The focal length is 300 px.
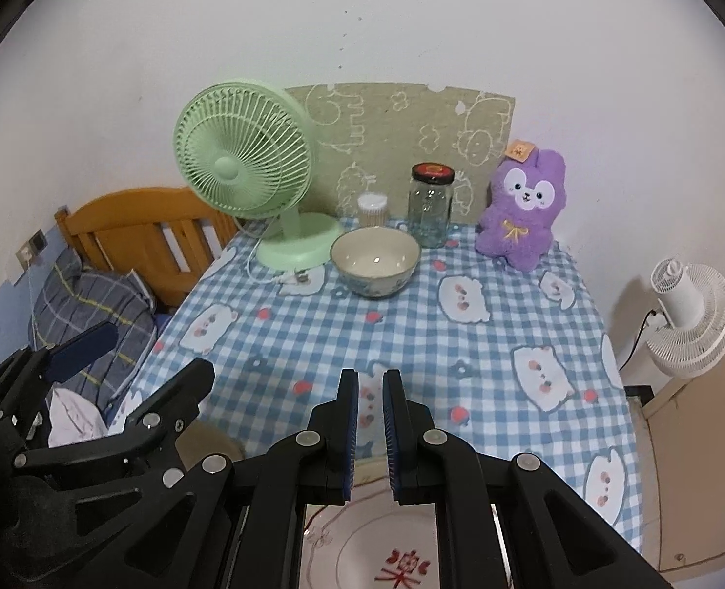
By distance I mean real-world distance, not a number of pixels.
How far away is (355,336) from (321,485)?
32.9cm

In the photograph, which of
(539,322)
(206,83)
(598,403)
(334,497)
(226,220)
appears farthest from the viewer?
(226,220)

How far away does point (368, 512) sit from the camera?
0.204 meters

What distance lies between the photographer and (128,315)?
720 mm

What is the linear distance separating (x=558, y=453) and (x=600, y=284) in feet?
1.814

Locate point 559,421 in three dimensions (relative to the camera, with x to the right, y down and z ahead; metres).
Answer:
(0.234, 0.150, 0.277)

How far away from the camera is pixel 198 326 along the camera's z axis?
1.351ft

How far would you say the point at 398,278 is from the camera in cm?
38.0

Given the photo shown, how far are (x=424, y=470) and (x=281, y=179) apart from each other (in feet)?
1.188

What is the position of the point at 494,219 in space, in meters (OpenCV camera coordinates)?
(0.222, -0.128, 0.462)

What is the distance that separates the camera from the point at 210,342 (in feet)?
1.281

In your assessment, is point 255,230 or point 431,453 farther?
point 255,230

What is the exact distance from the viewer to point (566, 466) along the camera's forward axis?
0.237 metres

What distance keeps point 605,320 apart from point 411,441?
90.9cm

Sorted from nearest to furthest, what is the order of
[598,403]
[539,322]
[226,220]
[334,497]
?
[334,497], [598,403], [539,322], [226,220]

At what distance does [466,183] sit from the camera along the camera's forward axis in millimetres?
518

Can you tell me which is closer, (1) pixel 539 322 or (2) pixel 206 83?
(1) pixel 539 322

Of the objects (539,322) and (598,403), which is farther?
(539,322)

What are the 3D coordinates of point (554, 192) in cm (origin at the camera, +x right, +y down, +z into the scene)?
(31.4, -17.1, 40.1)

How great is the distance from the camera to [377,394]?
330 mm

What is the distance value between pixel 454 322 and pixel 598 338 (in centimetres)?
24.0

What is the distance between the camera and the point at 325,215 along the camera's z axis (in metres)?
0.588

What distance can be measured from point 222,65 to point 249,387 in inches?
22.55
